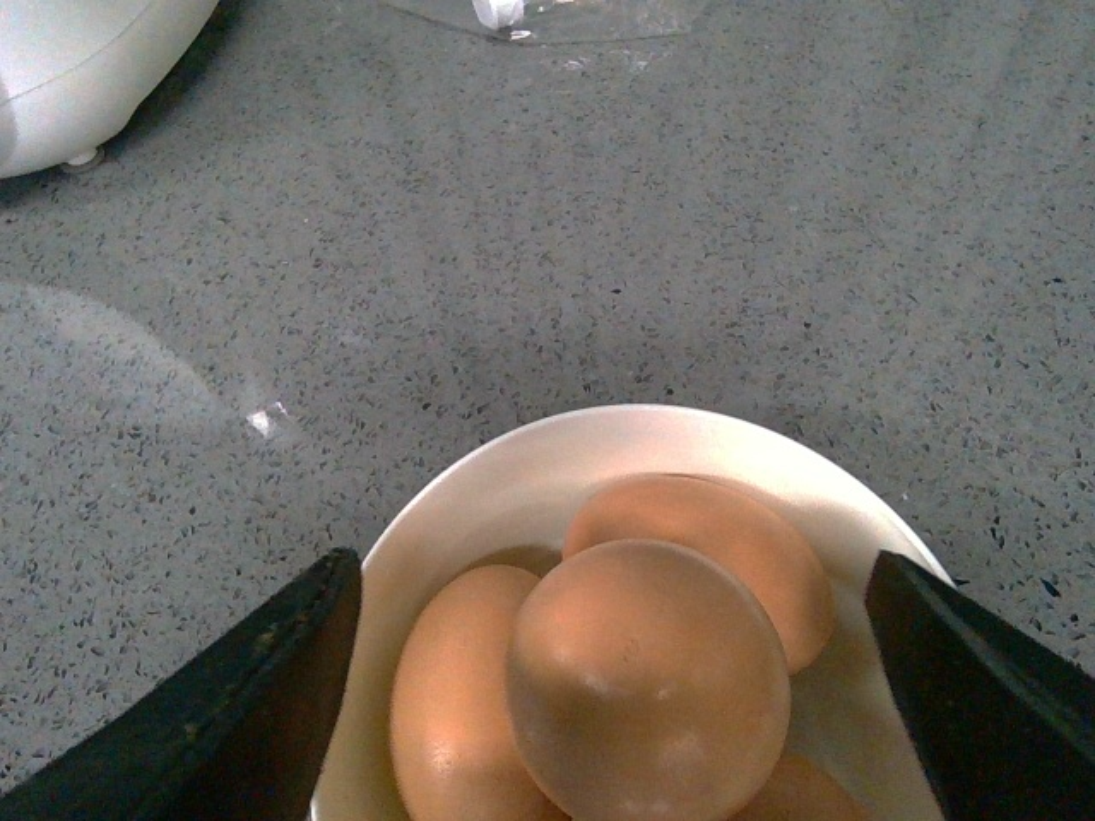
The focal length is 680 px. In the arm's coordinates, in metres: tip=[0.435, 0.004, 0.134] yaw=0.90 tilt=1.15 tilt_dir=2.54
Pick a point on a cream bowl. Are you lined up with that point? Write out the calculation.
Cream bowl: pixel (497, 496)
Going straight down, the gripper lands at: (602, 571)
Error right in the picture: about -0.022 m
Error up in the picture: about 0.030 m
Picture right, in the arm's axes = (cos(yaw), sin(yaw)) = (cos(0.90), sin(0.90)) = (0.622, 0.783)
Picture up, in the arm's axes = (-sin(yaw), cos(yaw)) = (-0.783, 0.622)
Move = error right * picture right + error up * picture up = -0.022 * (0.622, 0.783) + 0.030 * (-0.783, 0.622) = (-0.037, 0.001) m
Target = tip + move = (0.435, 0.004) + (-0.037, 0.001) = (0.398, 0.005) m
Distance to move = sqrt((-0.037)^2 + 0.001^2) = 0.037 m
Lined up (within 0.02 m)? 0.037 >= 0.02, so no
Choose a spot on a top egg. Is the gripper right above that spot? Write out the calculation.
Top egg: pixel (651, 674)
Going straight down, the gripper lands at: (602, 571)
Error right in the picture: about 0.006 m
Error up in the picture: about -0.017 m
Picture right, in the arm's axes = (cos(yaw), sin(yaw)) = (cos(0.90), sin(0.90)) = (0.622, 0.783)
Picture up, in the arm's axes = (-sin(yaw), cos(yaw)) = (-0.783, 0.622)
Move = error right * picture right + error up * picture up = 0.006 * (0.622, 0.783) + (-0.017) * (-0.783, 0.622) = (0.017, -0.006) m
Target = tip + move = (0.435, 0.004) + (0.017, -0.006) = (0.452, -0.002) m
Distance to move = sqrt(0.017^2 + (-0.006)^2) = 0.018 m
Lined up (within 0.02 m)? 0.018 < 0.02, so yes
